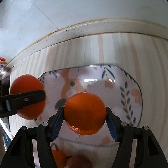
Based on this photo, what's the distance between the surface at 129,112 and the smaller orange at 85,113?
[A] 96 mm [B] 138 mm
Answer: [A]
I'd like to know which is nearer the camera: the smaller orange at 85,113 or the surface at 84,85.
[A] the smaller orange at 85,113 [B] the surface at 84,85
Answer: [A]
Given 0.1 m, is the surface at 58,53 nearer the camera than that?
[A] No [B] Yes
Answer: [A]
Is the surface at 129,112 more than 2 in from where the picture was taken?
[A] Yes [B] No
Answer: [A]
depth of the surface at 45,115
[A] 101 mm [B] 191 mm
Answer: [B]
